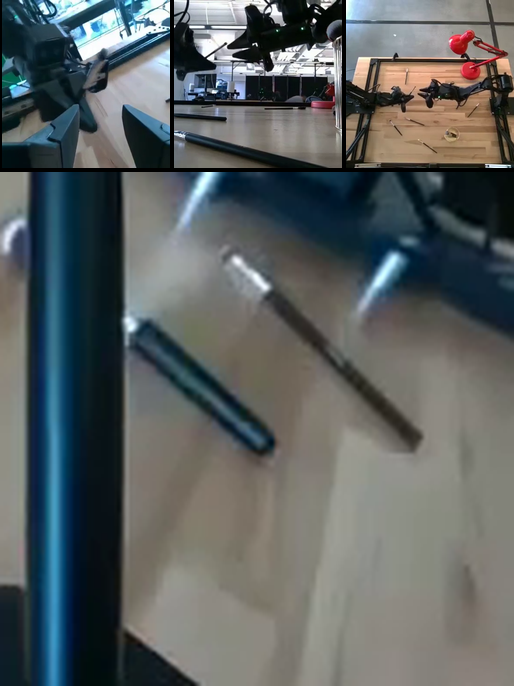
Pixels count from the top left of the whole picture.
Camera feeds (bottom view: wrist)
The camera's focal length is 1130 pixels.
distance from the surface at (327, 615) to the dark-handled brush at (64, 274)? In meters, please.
0.289 m
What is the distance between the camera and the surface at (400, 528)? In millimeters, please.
423 mm
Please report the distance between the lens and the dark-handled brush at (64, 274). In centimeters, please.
7.7 cm
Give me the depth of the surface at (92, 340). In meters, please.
0.077 m
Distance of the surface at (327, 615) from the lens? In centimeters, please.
35.6 cm
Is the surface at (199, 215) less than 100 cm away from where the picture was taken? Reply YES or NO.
YES
